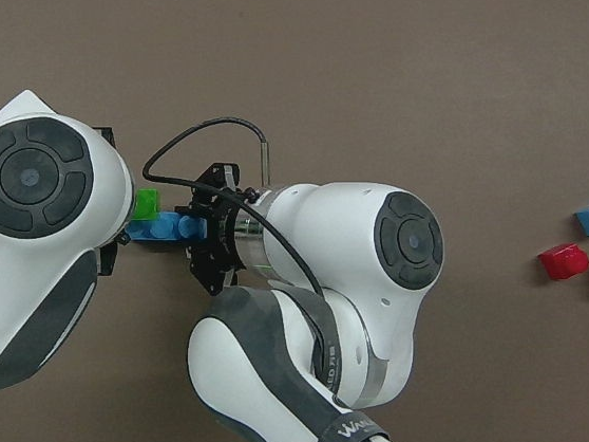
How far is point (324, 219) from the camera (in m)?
0.544
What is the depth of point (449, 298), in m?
0.845
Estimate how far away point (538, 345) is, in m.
0.838
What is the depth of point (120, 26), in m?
0.878
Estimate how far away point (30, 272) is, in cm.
41.2
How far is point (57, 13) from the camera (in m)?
0.884
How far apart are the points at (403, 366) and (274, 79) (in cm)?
42.1
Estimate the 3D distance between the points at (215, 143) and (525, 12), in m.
0.409
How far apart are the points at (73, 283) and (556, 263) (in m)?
0.608
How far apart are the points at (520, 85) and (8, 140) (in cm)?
67.2
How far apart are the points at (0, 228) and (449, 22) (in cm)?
65.7
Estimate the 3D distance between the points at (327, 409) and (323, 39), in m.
0.536
